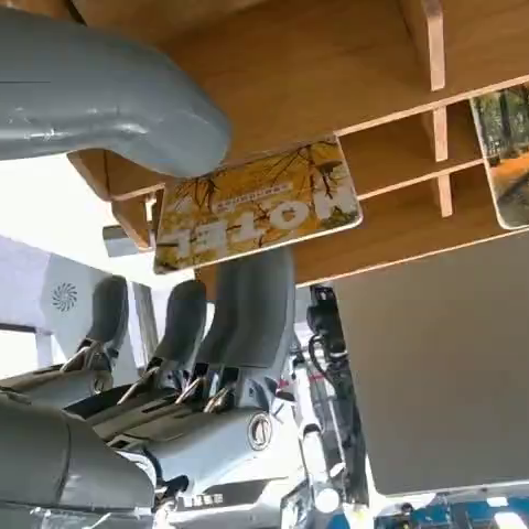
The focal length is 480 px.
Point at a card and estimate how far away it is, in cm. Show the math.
Pixel: (278, 201)
Opposite edges: (158, 232), (350, 180)
Apparent size = √((350 - 158)² + (232 - 180)²) = 199 px
Actual size ≈ 5.4 cm
Distance from the camera = focal length × actual size / apparent size = 480 × 5.4 / 199 = 13.0 cm
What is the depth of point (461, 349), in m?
0.304
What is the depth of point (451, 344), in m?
0.308
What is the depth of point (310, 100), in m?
0.139
